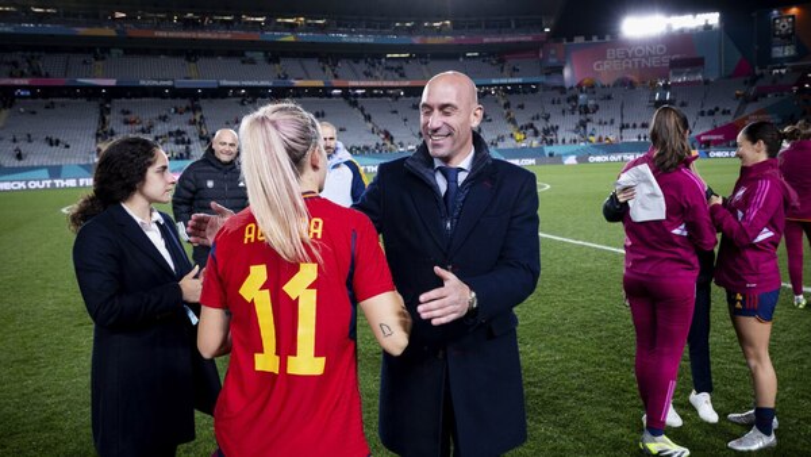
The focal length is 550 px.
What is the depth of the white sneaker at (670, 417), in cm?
403.1
